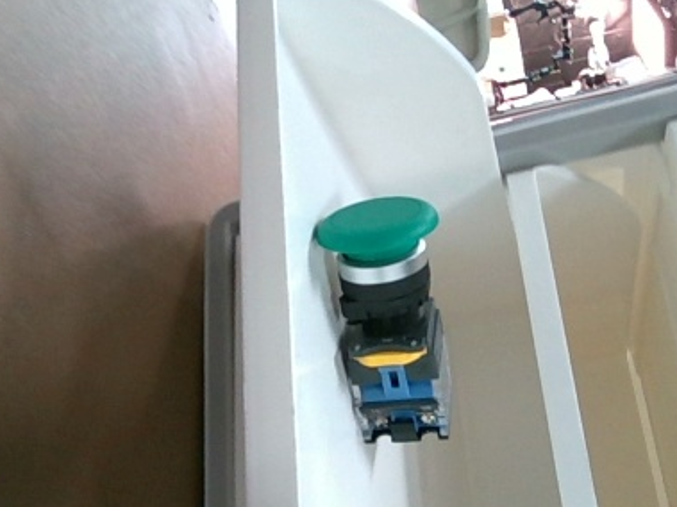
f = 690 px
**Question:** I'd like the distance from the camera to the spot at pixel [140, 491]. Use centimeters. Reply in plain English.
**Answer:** Its depth is about 25 cm.

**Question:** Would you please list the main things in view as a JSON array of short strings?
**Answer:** ["push-button switch", "white plastic bin", "gray edge", "brownish-gray surface", "cluttered background"]

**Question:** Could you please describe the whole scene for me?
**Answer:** A push-button switch with a wide green mushroom-shaped cap and a black and blue body lies in a white plastic bin or tray. Pale dividers and gray edges surround it, with a smooth brownish-gray surface on the left. At the top right, there is a bright, cluttered area that is hard to make out.

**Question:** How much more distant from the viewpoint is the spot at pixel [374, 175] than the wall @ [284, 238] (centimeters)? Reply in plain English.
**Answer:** That's about 13 cm.

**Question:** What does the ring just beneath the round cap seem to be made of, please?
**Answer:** It seems to be made of shiny, silver-colored metal.

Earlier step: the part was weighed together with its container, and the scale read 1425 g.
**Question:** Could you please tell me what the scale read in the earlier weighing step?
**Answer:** 1425 g

